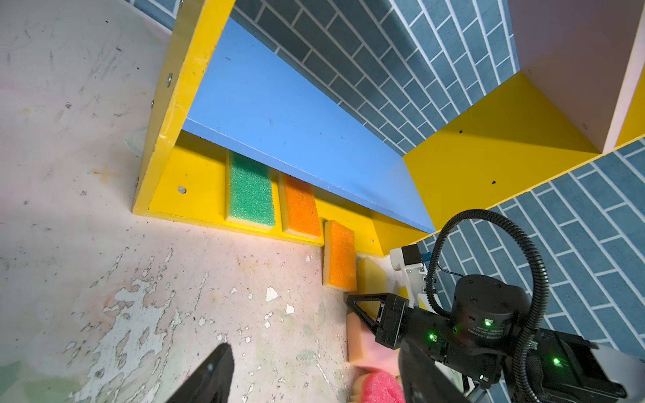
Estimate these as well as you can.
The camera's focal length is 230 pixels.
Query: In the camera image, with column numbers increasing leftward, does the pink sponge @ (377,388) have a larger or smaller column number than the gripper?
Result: Smaller.
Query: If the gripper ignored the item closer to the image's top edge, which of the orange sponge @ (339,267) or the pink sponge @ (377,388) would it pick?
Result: The pink sponge.
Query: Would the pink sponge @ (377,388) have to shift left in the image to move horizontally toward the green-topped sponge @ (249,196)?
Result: Yes.
